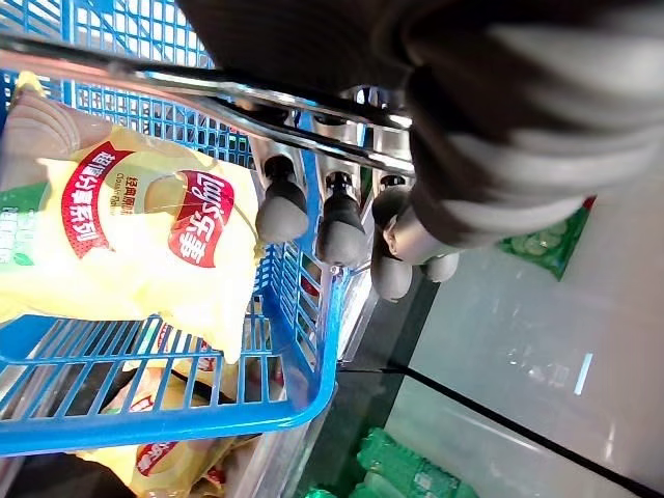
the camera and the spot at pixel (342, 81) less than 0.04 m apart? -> no
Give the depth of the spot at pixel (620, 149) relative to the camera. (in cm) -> 4.9 cm
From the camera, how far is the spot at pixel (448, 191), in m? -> 0.064 m
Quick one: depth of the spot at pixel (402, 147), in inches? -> 4.1 in
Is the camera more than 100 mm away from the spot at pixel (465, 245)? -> no
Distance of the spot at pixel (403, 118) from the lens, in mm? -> 91 mm
